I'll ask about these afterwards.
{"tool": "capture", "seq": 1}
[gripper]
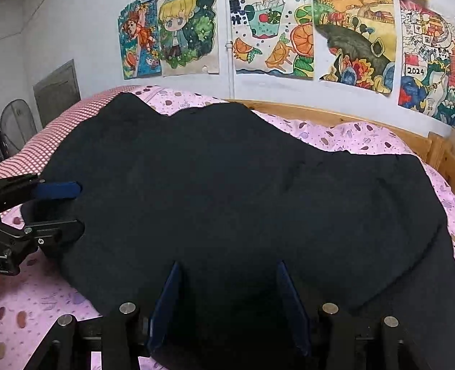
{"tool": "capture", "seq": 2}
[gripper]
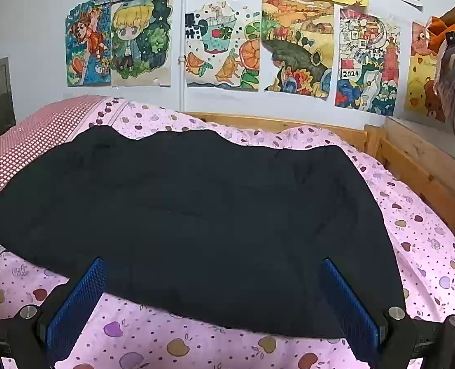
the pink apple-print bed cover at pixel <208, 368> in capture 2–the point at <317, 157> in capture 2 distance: 322 millimeters
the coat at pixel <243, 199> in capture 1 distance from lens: 142 millimeters
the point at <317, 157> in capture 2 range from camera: 376 millimeters
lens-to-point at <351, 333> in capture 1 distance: 53 millimeters
